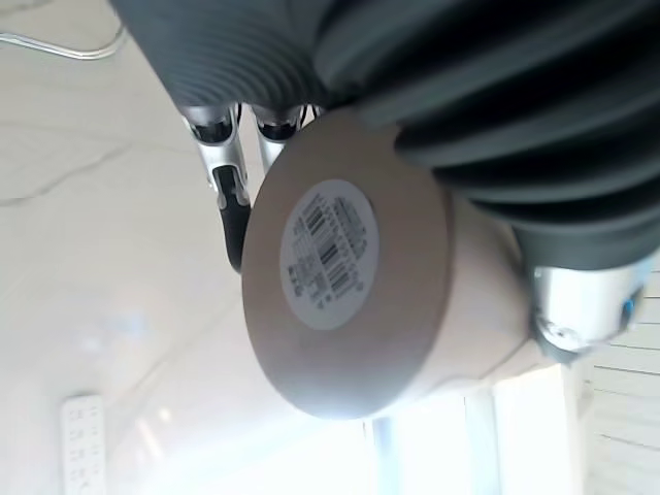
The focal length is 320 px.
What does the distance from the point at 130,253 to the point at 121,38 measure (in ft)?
1.580

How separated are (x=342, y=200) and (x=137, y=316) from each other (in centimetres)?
77.3

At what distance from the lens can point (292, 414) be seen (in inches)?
36.45

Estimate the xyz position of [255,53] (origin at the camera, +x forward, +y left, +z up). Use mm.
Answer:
(70, 17, 46)

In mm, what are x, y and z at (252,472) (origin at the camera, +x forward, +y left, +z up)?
(843, 217, -551)

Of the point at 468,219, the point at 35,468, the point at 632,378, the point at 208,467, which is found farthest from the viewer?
the point at 632,378

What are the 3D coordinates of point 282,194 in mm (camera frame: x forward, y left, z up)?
(102, 17, 23)

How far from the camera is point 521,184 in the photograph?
5.6cm

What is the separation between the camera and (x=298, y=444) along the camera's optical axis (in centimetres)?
93.5

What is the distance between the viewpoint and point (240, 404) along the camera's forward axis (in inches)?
32.84

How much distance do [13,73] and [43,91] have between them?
0.174 ft

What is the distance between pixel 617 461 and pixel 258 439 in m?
1.577

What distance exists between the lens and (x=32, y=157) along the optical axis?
61.4cm

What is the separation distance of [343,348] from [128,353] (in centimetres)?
77.5

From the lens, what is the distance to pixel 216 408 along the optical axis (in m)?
0.796

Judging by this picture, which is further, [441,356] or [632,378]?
[632,378]

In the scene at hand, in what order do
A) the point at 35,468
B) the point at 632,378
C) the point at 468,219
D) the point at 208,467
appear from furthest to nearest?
the point at 632,378
the point at 208,467
the point at 35,468
the point at 468,219

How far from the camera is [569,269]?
70 millimetres

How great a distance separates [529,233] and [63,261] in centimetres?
81.0

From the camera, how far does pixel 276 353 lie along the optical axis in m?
0.101

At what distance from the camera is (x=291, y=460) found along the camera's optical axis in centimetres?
91.7

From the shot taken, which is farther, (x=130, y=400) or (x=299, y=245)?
(x=130, y=400)

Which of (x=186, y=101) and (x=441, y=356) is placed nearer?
(x=441, y=356)
